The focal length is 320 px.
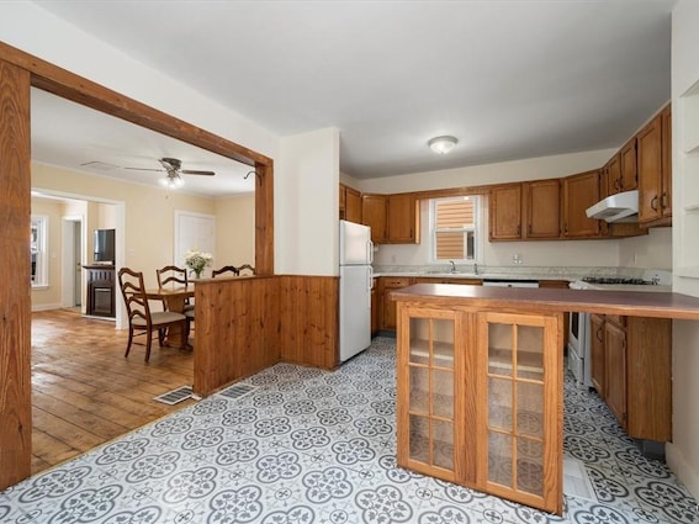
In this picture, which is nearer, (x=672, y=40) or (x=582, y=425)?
(x=672, y=40)

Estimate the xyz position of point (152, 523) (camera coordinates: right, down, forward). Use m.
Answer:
(-0.87, 1.15, 1.41)

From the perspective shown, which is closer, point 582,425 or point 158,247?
point 582,425

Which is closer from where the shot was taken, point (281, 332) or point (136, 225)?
point (281, 332)

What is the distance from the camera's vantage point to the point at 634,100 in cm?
280

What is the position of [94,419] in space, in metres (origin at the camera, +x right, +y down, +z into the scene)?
(-1.85, 1.15, 2.33)

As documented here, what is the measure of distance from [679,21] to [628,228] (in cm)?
233

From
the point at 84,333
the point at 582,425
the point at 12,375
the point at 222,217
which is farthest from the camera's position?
the point at 222,217

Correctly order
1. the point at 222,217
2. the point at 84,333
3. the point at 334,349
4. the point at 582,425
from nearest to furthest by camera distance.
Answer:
the point at 582,425 < the point at 334,349 < the point at 84,333 < the point at 222,217

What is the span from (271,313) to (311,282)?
0.56 meters

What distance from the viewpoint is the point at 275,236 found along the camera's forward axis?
3.58 meters

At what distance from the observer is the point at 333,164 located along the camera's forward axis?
11.1 feet

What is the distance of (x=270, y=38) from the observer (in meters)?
2.02

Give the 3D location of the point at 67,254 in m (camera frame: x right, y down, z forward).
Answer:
(-6.50, -0.16, 7.42)

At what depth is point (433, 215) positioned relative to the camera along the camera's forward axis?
5.00 meters

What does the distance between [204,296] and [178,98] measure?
160 cm

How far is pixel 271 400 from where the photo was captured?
2.64m

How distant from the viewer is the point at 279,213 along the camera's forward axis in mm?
3614

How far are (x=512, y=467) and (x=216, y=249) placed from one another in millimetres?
6738

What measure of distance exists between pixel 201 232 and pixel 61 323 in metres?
2.83

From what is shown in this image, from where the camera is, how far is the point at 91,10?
1.79 metres

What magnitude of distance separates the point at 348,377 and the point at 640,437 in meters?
2.13

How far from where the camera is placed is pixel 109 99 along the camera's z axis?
6.76 ft
